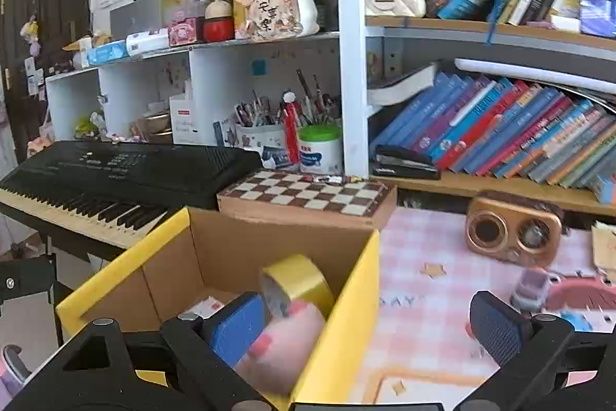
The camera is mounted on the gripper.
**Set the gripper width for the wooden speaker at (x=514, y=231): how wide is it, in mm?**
Close to 91 millimetres.

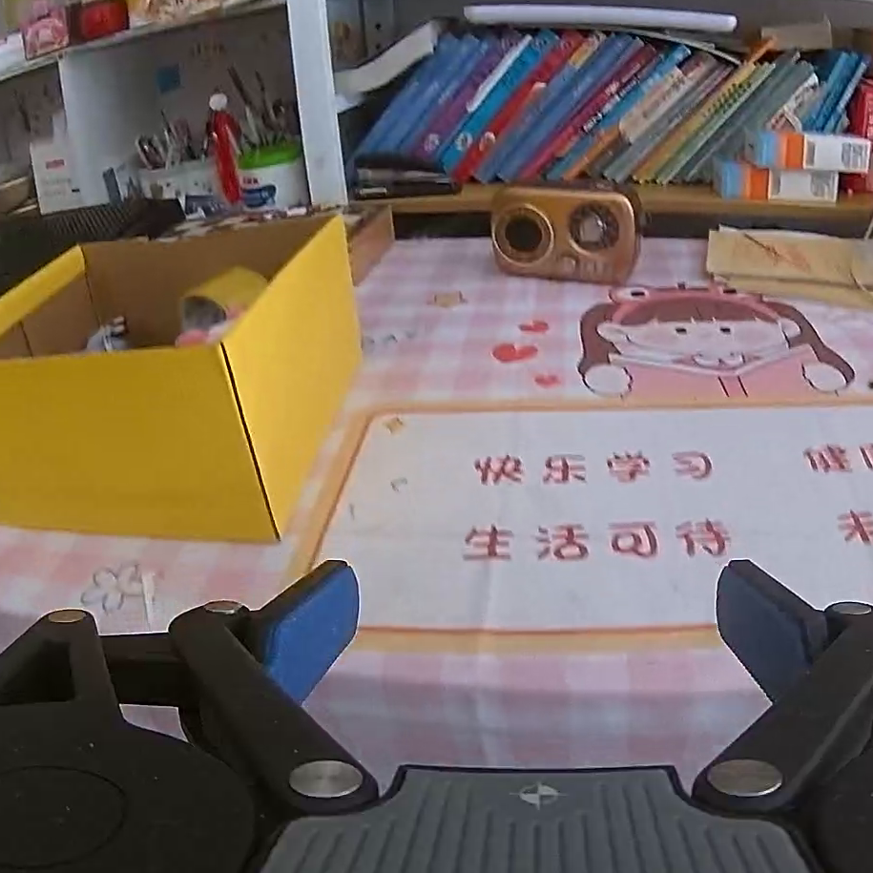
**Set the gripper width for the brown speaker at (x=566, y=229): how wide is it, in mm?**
Close to 85 millimetres.

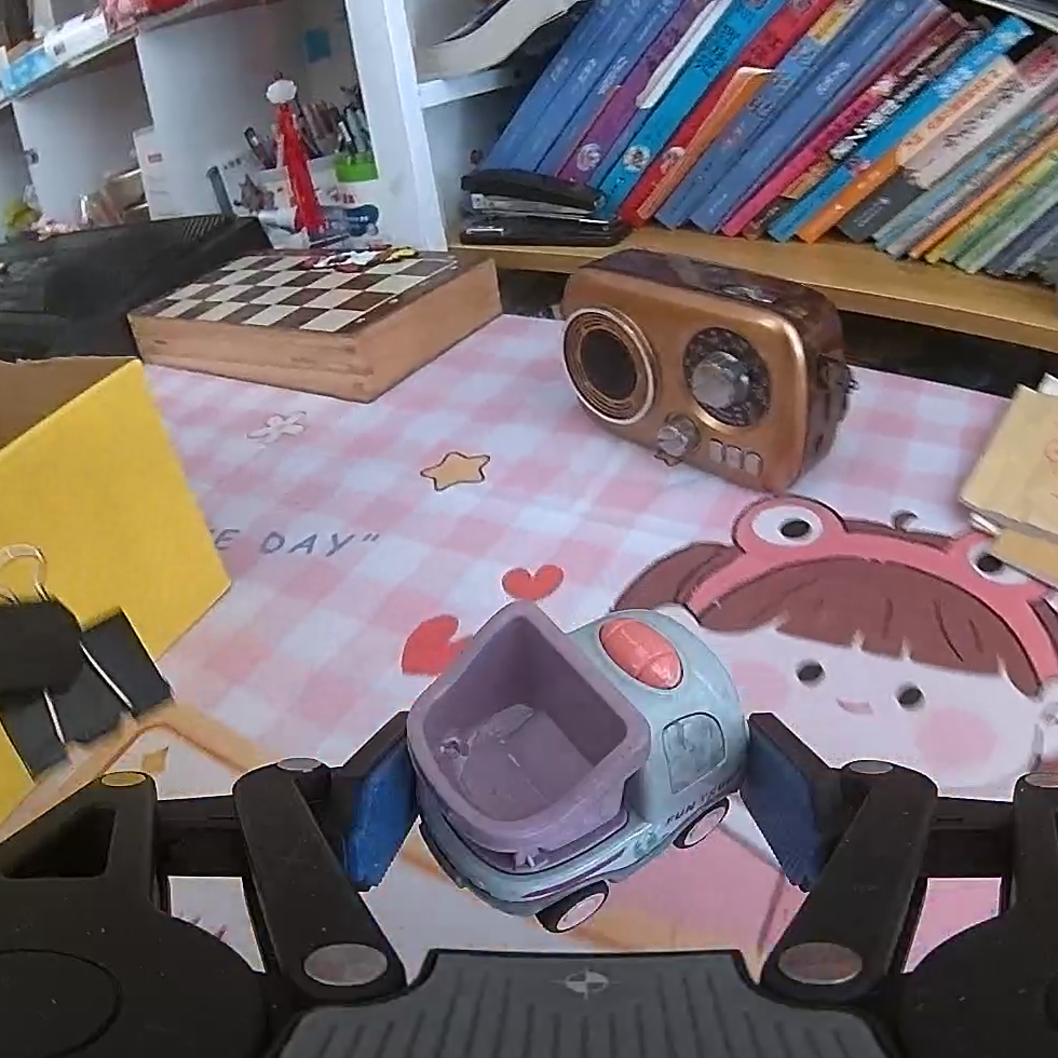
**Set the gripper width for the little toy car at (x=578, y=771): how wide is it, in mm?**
Close to 51 millimetres.

